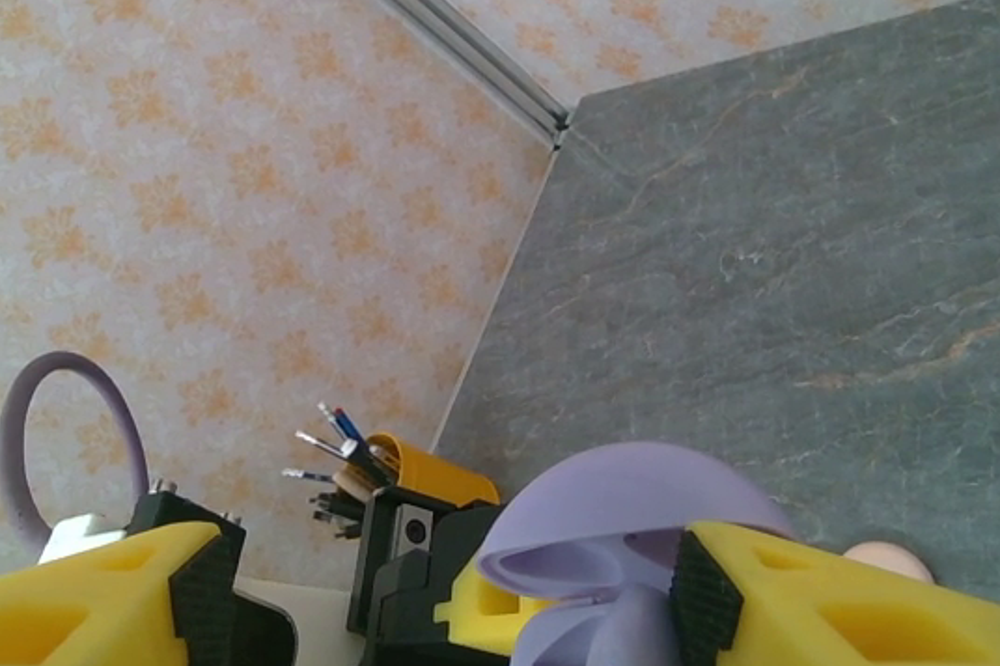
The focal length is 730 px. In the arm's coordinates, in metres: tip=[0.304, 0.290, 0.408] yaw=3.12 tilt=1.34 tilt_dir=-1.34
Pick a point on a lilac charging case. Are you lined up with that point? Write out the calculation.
Lilac charging case: at (592, 530)
Spot straight below the gripper: (581, 608)
Error right in the image ≈ 0.009 m
Error up in the image ≈ 0.006 m
Image right, in the arm's axes = (cos(yaw), sin(yaw)) = (cos(3.12), sin(3.12)) = (-1.000, 0.022)
Image up, in the arm's axes = (-sin(yaw), cos(yaw)) = (-0.022, -1.000)
Move = error right · image right + error up · image up = 0.009 · (-1.000, 0.022) + 0.006 · (-0.022, -1.000) = (-0.009, -0.006) m
New position = tip + move = (0.304, 0.290) + (-0.009, -0.006) = (0.295, 0.284) m
Length of the move = √((-0.009)² + (-0.006)²) = 0.011 m
Lined up (within 0.02 m)? 0.011 < 0.02, so yes
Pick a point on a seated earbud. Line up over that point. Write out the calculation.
Seated earbud: at (633, 665)
Spot straight below the gripper: (581, 608)
Error right in the image ≈ 0.009 m
Error up in the image ≈ -0.011 m
Image right, in the arm's axes = (cos(yaw), sin(yaw)) = (cos(3.12), sin(3.12)) = (-1.000, 0.022)
Image up, in the arm's axes = (-sin(yaw), cos(yaw)) = (-0.022, -1.000)
Move = error right · image right + error up · image up = 0.009 · (-1.000, 0.022) + (-0.011) · (-0.022, -1.000) = (-0.009, 0.011) m
New position = tip + move = (0.304, 0.290) + (-0.009, 0.011) = (0.295, 0.301) m
Length of the move = √((-0.009)² + 0.011²) = 0.014 m
Lined up before the move (within 0.02 m)? 0.014 < 0.02, so yes
